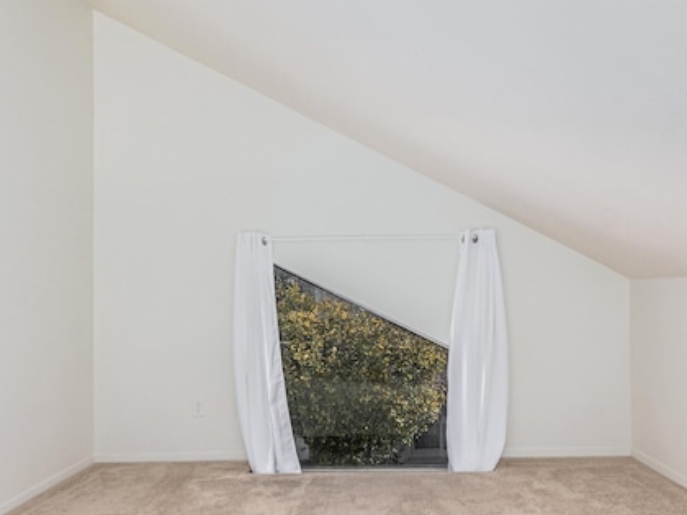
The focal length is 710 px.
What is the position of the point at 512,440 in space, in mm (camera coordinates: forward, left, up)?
(4613, -1125, -1218)

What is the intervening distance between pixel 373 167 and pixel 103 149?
180 cm

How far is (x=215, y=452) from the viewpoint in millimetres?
4661

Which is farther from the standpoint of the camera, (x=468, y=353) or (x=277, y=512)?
(x=468, y=353)

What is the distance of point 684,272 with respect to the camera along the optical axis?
369 cm

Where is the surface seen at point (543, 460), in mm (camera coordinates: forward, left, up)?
(4496, -1302, -1318)

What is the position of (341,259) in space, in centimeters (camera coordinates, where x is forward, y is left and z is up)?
(469, 1, -1)

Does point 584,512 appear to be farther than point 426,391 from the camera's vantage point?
No

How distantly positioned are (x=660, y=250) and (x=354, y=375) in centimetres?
200

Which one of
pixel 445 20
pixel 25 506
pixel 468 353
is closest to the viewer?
pixel 445 20

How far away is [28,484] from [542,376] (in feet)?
10.3

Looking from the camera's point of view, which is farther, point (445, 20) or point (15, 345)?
point (15, 345)

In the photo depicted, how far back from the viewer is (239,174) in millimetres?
4783

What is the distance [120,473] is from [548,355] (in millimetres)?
2837

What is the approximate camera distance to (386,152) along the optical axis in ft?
14.9

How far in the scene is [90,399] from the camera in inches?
183

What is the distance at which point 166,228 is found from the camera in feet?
15.7

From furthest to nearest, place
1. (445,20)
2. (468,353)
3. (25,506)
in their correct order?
(468,353), (25,506), (445,20)

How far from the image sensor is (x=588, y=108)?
2.06m

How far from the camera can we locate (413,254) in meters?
4.69

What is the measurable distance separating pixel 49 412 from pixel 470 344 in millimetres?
2529

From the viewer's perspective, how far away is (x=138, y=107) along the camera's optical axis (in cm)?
483

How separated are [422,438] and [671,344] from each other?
160cm
